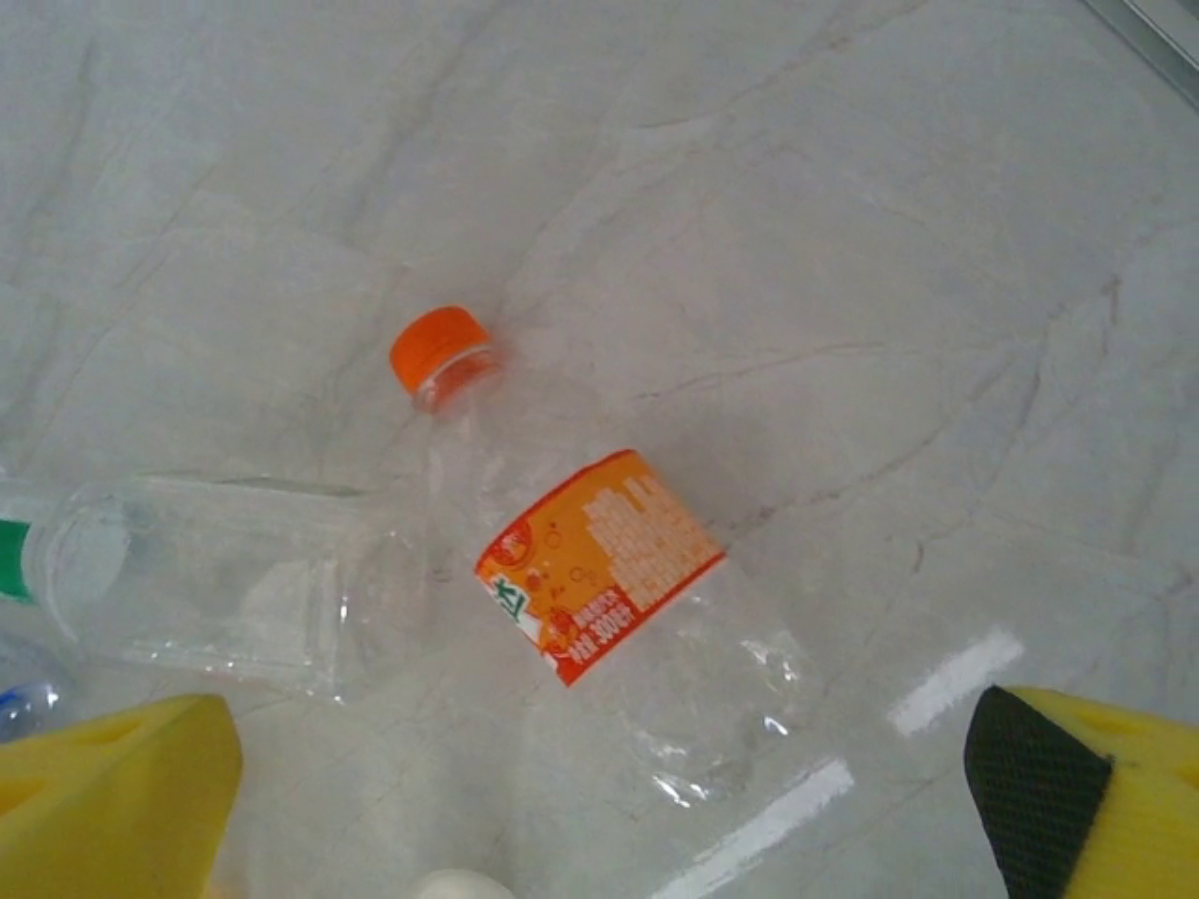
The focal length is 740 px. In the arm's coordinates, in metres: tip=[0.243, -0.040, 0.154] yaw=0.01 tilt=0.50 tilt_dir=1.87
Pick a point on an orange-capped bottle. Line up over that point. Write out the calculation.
Orange-capped bottle: pixel (600, 562)
Going straight down, the gripper lands at: (657, 600)
Error right in the image ~ -0.015 m
Error up in the image ~ 0.009 m
Image right, in the arm's axes = (cos(yaw), sin(yaw)) = (cos(0.01), sin(0.01)) = (1.000, 0.010)
Image up, in the arm's axes = (-sin(yaw), cos(yaw)) = (-0.010, 1.000)
Move = error right * image right + error up * image up = -0.015 * (1.000, 0.010) + 0.009 * (-0.010, 1.000) = (-0.015, 0.009) m
Target = tip + move = (0.243, -0.040) + (-0.015, 0.009) = (0.228, -0.031) m
Distance to move = sqrt((-0.015)**2 + 0.009**2) = 0.017 m
Lined up before moving (within 0.02 m)? 0.017 < 0.02, so yes
